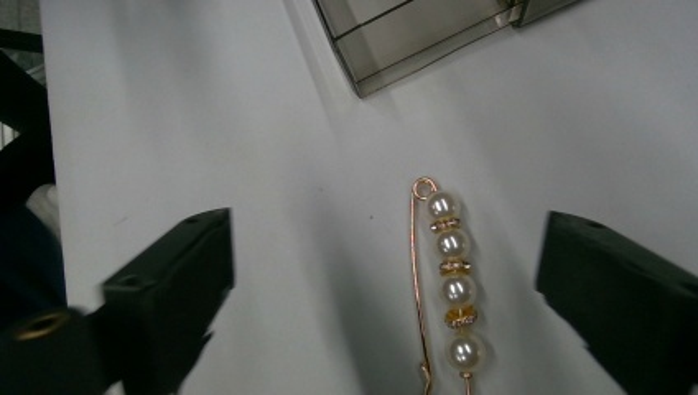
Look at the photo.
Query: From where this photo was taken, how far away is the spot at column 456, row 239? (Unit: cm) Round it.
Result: Roughly 11 centimeters from the viewpoint.
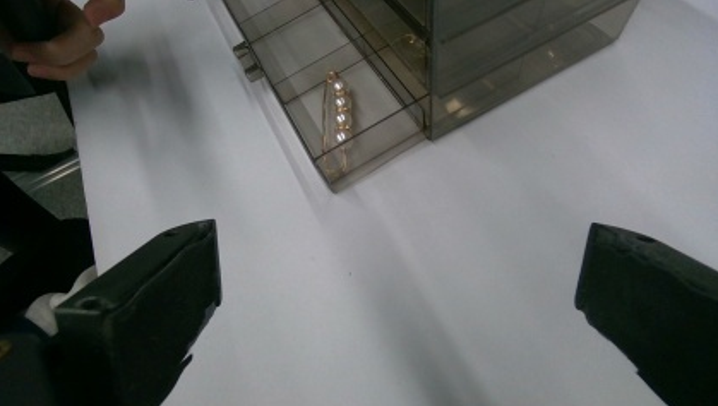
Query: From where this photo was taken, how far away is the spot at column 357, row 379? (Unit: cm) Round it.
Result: Roughly 17 centimeters from the viewpoint.
